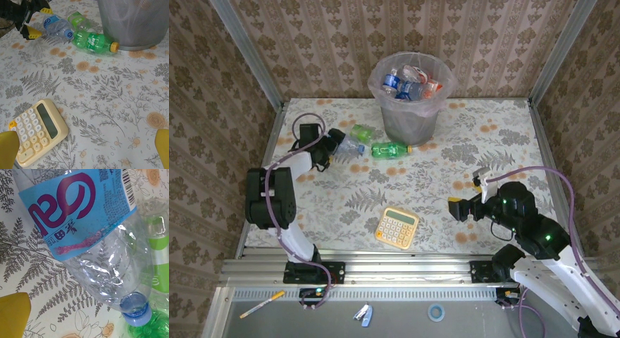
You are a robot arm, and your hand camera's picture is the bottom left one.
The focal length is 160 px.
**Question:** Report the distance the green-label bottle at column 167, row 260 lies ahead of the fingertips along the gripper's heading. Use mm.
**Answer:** 68 mm

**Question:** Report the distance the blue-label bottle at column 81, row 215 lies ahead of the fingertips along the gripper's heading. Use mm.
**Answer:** 24 mm

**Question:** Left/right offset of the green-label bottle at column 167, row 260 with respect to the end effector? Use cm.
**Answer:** Right: 6.3 cm

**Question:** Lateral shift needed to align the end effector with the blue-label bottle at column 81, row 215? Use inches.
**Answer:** Left: 0.6 in

